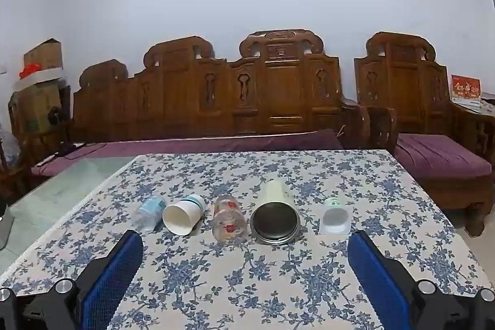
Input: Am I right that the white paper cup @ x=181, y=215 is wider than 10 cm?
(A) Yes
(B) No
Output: (B) No
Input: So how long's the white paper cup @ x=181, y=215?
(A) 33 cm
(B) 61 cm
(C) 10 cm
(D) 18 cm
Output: (C) 10 cm
